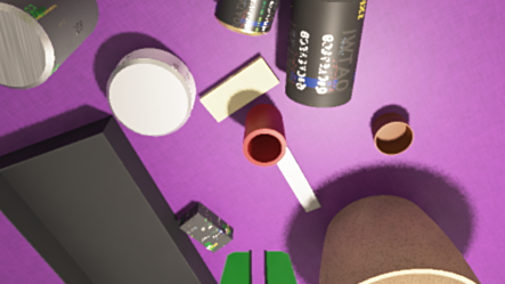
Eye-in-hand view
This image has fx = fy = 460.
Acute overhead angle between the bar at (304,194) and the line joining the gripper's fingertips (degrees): 63 degrees
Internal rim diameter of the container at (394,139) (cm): 3.9 cm
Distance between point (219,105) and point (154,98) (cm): 7.0 cm
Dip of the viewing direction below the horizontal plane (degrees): 59 degrees
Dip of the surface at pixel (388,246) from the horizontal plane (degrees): 85 degrees
